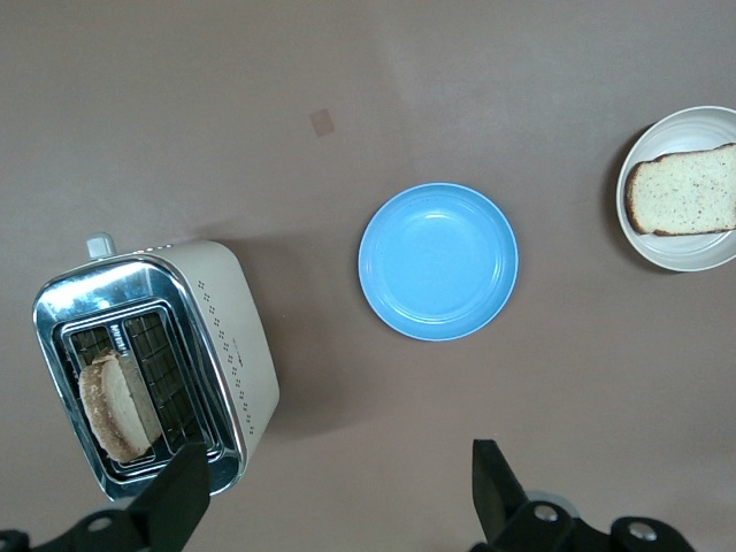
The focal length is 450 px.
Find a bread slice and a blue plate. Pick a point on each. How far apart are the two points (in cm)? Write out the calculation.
Bread slice: pixel (688, 190), depth ≈ 54.6 cm
Blue plate: pixel (437, 260), depth ≈ 56.7 cm
Gap in the image plane ≈ 32.0 cm
Depth gap = 56.7 - 54.6 = 2.1 cm
Straight-line distance = sqrt(gap in the image plane^2 + depth gap^2) = sqrt(32.0^2 + 2.1^2) = 32.1 cm
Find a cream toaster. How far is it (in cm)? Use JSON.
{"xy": [225, 332], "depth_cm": 45.2}
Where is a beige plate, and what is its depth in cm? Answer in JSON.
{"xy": [679, 251], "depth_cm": 56.4}
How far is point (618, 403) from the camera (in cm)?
60.8
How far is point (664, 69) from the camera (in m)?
0.538
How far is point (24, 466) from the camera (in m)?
0.623
